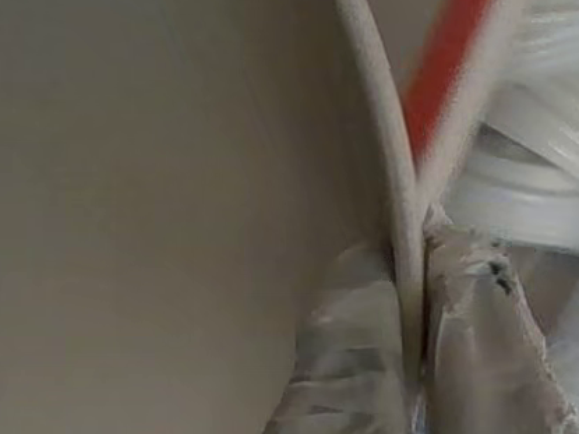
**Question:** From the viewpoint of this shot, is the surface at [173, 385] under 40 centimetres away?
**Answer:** Yes.

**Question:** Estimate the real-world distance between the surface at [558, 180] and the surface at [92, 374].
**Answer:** The distance of the surface at [558, 180] from the surface at [92, 374] is about 24.5 centimetres.

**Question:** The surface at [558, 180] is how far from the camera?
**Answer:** The estimated depth of the surface at [558, 180] from the camera is 37.2 centimetres.

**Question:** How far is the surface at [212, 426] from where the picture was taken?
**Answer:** From where the picture was taken, the surface at [212, 426] is about 17.4 centimetres away.

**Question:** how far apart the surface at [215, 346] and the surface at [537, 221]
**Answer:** Measured in 3D, the distance from the surface at [215, 346] to the surface at [537, 221] is 24.0 centimetres.

